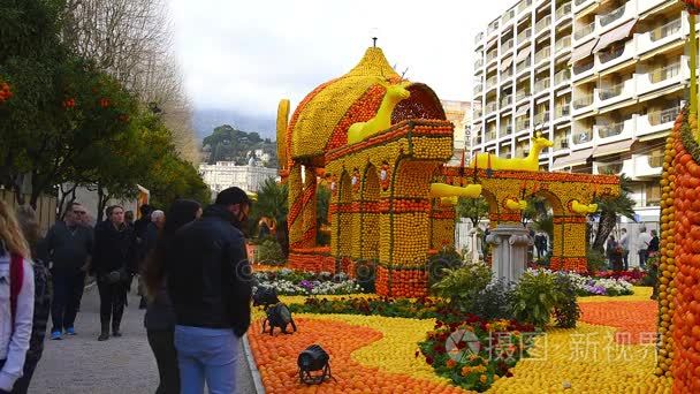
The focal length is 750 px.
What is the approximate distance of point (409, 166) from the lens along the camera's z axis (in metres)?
14.6

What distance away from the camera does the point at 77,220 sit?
1013cm

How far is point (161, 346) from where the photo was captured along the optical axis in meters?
5.33

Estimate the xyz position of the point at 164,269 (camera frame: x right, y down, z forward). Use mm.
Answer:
(-1227, 475, 4961)

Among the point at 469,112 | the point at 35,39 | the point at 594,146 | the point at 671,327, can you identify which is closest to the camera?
the point at 671,327

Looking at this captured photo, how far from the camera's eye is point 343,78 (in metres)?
22.1

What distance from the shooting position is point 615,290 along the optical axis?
1775cm

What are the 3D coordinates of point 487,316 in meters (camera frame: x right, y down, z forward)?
(1.95, 1.69, 10.66)

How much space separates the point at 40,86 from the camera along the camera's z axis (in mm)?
11047

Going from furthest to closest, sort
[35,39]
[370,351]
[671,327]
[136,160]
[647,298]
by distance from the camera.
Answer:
[136,160] → [647,298] → [35,39] → [370,351] → [671,327]

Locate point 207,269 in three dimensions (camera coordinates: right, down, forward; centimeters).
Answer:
(-83, 42, 440)

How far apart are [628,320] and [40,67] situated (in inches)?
395

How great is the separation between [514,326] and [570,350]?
908 mm

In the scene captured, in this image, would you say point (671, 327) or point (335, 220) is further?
point (335, 220)

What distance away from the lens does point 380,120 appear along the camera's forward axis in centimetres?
1711

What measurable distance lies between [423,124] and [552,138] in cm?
3869

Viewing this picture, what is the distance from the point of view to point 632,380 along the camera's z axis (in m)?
7.04

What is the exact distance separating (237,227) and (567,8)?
49.3 metres

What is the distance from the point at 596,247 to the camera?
27219 millimetres

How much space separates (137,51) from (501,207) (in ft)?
40.9

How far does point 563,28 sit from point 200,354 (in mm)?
49776

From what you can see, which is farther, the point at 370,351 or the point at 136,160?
the point at 136,160
